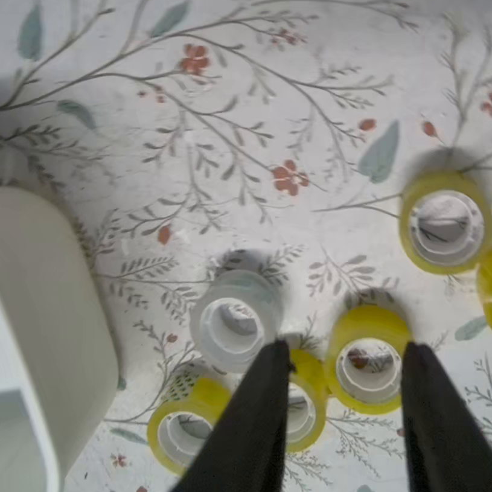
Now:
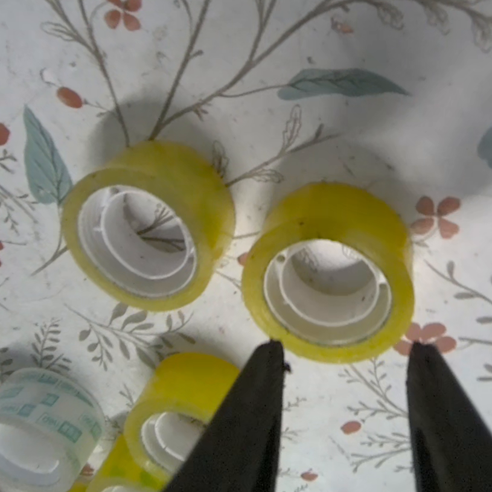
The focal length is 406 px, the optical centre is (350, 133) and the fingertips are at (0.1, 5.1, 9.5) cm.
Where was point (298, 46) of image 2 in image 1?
out of view
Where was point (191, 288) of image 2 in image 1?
[457, 267]
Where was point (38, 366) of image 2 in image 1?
[259, 273]
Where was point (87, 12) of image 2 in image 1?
[473, 95]
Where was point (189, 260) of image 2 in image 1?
[464, 250]
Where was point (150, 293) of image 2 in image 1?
[428, 259]
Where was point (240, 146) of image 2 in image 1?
out of view
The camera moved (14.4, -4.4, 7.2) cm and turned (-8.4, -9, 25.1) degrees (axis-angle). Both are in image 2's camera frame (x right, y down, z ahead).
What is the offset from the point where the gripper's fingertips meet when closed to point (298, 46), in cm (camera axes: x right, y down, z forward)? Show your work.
Same point in image 1: out of view, so can't triangulate
Estimated depth ≈ 10.8 cm
Right of the camera = (x − centre x) × depth ÷ focal length = (298 − 350) × 10.8 ÷ 406 = -1.4 cm
Down from the camera = (y − centre y) × depth ÷ focal length = (46 − 133) × 10.8 ÷ 406 = -2.3 cm
Offset = (right, down, depth) − fingertips = (-1.4, -2.3, 10.8) − (0.1, 5.1, 9.5) = (-1.5, -7.4, 1.3) cm
Would closing now pinch that exact spot? no
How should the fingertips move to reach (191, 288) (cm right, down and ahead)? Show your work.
Same point in image 1: (457, 267)
Lens distortion: small
Without the rotation = (457, 267) rotated by (8.4, 9, -25.1) degrees = (559, 138)
Parallax in x = 559 − 191 = 368 px
Pixels from centre = 559 − 350 = 209 px
Depth = (focal length × move right − pixels from centre × move ahead) ÷ parallax = (406 × 14.4 − 209 × 7.2) ÷ 368 = (5846.4 − 1504.8) ÷ 368 = 4341.6 ÷ 368 = 11.8 cm
Right of the camera ≈ -4.6 cm
Down from the camera ≈ 4.2 cm
Offset = (right, down, depth) − fingertips = (-4.6, 4.2, 11.8) − (0.1, 5.1, 9.5) = (-4.7, -0.9, 2.3) cm
Would closing now pinch that exact spot? no
